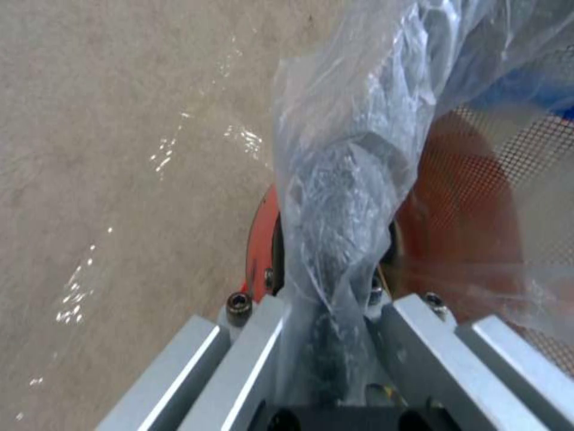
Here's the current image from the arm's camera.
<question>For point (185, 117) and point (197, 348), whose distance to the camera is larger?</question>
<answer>Point (185, 117)</answer>
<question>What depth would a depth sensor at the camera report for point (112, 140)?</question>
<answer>47.8 cm</answer>
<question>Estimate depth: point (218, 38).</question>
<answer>62.0 cm</answer>
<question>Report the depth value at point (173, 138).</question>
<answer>51.3 cm</answer>
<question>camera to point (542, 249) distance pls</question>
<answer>17.9 cm</answer>
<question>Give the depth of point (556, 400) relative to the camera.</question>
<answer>6.1 cm</answer>
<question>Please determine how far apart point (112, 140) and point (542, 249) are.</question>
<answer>54.5 cm</answer>
